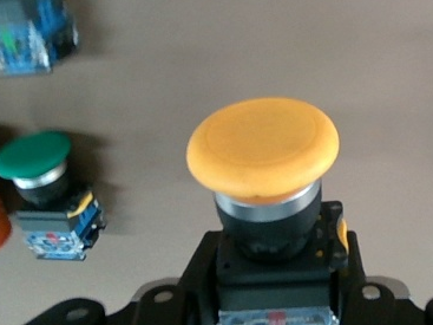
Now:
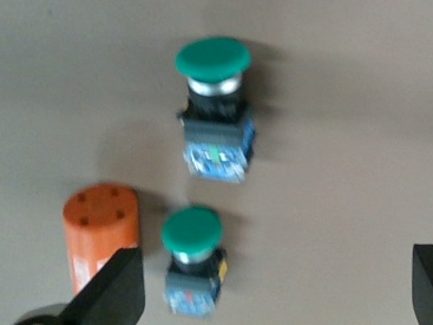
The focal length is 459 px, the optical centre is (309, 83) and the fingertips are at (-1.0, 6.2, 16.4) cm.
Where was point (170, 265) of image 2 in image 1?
[23, 203]
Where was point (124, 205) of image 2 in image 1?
out of view
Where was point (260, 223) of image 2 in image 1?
[119, 142]
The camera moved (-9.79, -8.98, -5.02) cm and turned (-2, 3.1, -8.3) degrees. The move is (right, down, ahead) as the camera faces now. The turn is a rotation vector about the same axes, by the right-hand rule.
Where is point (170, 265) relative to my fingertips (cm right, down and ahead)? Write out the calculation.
In image 1: (23, 203)
Lens distortion: small
Corrected for the turn = (23, 203) rotated by (2, -3.1, 8.3) degrees = (-24, 145)
Parallax in x = -24 - 170 = -194 px
Pixels from centre = -24 - 309 = -333 px
Depth = (focal length * move right - pixels from centre * move ahead) / parallax = (459 * (-9.79) - (-333) * (-5.02)) / (-194) = (-4493.61 - 1671.66) / (-194) = -6165.27 / (-194) = 31.8 cm
Right of the camera = (x - centre x) * depth / focal length = (170 - 309) * 31.8 / 459 = -9.6 cm
Down from the camera = (y - centre y) * depth / focal length = (265 - 83) * 31.8 / 459 = 12.6 cm
Offset = (right, down, depth) - fingertips = (-9.6, 12.6, 31.8) - (-1.0, 6.2, 16.4) = (-8.6, 6.4, 15.4) cm
Is that point where the fingertips would close? no
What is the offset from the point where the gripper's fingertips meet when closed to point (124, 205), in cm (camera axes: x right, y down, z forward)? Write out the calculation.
In image 1: out of view, so can't triangulate
Depth ~ 30.2 cm
Right of the camera = (x - centre x) * depth / focal length = (124 - 309) * 30.2 / 459 = -12.2 cm
Down from the camera = (y - centre y) * depth / focal length = (205 - 83) * 30.2 / 459 = 8.0 cm
Offset = (right, down, depth) - fingertips = (-12.2, 8.0, 30.2) - (-1.0, 6.2, 16.4) = (-11.2, 1.8, 13.8) cm
Is that point where the fingertips would close? no
